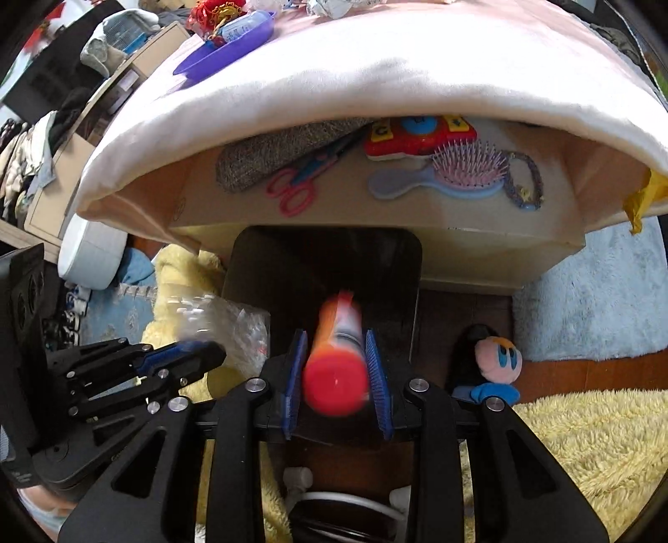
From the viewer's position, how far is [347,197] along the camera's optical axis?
233 millimetres

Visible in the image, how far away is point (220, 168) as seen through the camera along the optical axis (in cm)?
24.5

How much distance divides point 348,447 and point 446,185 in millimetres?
239

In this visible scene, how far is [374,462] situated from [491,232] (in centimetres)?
39.2

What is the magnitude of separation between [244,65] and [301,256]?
6.77 inches

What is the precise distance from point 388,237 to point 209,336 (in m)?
0.160

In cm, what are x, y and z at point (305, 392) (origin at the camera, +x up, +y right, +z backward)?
(-4.7, -1.1, -9.5)

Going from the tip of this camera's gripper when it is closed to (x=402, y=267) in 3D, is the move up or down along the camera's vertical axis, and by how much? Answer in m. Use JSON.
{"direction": "up", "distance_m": 0.043}

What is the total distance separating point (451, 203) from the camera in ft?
0.659

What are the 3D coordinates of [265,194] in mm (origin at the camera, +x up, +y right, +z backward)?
(87, -73, -263)

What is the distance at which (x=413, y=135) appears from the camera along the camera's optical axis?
0.199 m

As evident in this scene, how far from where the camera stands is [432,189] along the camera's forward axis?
0.208 m

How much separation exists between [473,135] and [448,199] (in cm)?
7.2

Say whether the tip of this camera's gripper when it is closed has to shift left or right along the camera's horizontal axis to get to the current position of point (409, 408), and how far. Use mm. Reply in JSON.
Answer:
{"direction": "right", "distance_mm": 23}

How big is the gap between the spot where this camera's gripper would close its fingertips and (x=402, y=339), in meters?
0.080

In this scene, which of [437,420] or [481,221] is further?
[481,221]

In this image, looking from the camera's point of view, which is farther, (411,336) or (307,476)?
(307,476)

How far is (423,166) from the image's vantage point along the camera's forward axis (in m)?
0.211

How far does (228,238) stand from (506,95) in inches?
13.47

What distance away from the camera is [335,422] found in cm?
18.7

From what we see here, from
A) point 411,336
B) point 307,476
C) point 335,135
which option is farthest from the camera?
point 307,476

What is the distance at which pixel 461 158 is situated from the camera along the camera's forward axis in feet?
0.634

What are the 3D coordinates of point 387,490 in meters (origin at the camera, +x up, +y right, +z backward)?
(-0.372, 0.094, -0.321)

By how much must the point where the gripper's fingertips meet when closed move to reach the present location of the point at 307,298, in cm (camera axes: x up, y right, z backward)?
(1.6, -2.4, -9.7)

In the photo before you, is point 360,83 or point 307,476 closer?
point 360,83

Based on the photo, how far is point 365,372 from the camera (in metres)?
0.098

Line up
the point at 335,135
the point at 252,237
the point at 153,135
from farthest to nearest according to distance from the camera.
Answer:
the point at 252,237 > the point at 335,135 > the point at 153,135
